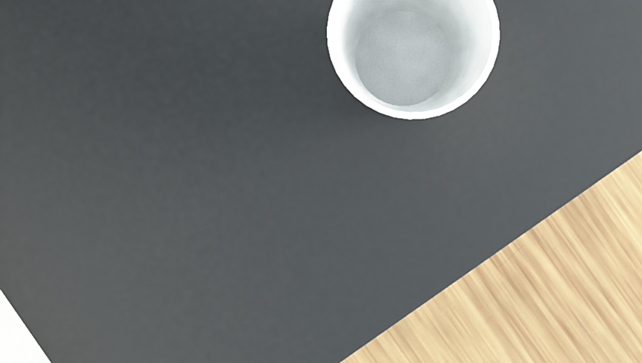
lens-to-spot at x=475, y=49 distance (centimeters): 82
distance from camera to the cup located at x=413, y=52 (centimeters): 89
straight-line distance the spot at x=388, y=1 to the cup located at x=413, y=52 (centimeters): 4
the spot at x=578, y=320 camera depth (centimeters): 156
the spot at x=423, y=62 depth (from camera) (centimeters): 89
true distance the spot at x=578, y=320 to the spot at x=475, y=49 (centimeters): 78
